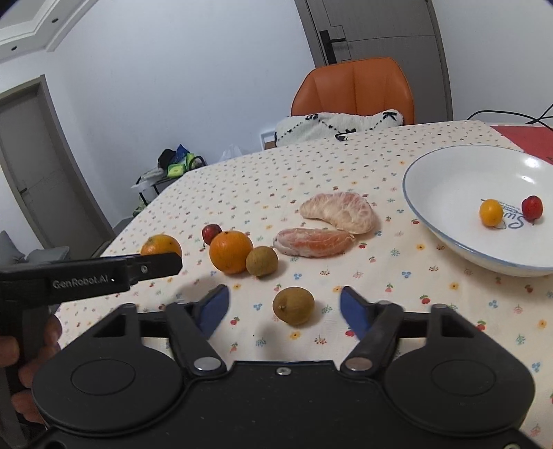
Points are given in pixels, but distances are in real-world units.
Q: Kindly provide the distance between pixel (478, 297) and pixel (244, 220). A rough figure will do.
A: About 266 millimeters apart.
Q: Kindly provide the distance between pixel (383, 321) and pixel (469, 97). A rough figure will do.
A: About 1659 millimeters apart.
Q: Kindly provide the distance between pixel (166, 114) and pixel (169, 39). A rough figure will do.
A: About 625 millimeters apart.
